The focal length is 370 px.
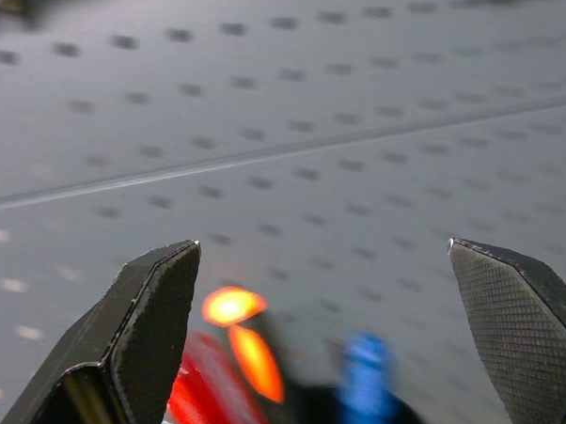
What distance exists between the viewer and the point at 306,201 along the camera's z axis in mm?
226

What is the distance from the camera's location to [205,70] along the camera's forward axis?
20.3cm

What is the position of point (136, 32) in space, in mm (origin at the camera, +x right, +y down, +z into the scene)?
(-76, -93, 194)

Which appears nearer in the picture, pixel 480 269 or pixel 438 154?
pixel 480 269

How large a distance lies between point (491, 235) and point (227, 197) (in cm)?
17.9

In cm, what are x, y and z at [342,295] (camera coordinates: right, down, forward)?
(3.8, 5.4, 23.8)

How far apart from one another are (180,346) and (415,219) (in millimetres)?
189

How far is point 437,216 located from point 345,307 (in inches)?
3.34

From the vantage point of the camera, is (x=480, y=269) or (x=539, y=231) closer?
(x=480, y=269)

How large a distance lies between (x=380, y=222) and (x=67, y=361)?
0.20 m

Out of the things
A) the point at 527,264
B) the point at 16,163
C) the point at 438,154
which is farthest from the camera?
the point at 438,154

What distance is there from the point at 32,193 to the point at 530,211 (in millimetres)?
308

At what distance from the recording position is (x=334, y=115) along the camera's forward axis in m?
0.22

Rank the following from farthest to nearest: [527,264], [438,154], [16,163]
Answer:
[438,154], [16,163], [527,264]

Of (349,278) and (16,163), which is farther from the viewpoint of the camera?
(349,278)

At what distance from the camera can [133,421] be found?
6.4 centimetres

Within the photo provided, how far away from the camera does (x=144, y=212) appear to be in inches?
8.27

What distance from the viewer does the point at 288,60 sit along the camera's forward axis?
210 mm

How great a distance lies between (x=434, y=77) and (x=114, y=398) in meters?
0.23

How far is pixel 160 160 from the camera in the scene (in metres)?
0.21

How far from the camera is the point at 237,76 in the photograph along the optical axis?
20.7 centimetres

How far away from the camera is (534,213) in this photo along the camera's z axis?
0.25 meters

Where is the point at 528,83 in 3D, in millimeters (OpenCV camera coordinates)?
(158, -83, 234)
